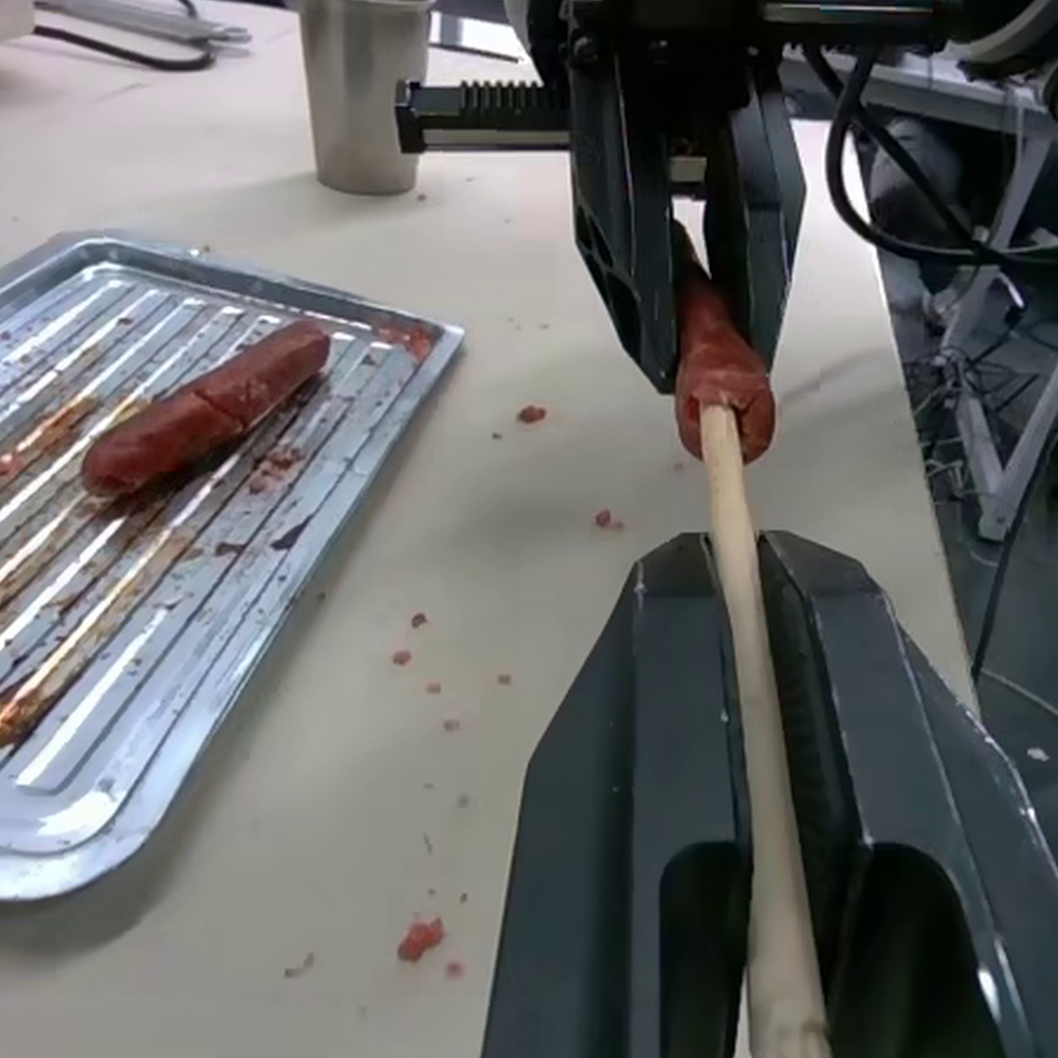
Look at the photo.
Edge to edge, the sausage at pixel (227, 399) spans 0.7 inches.
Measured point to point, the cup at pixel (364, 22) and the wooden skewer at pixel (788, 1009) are 18.2 inches apart.
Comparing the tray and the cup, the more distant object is the cup.
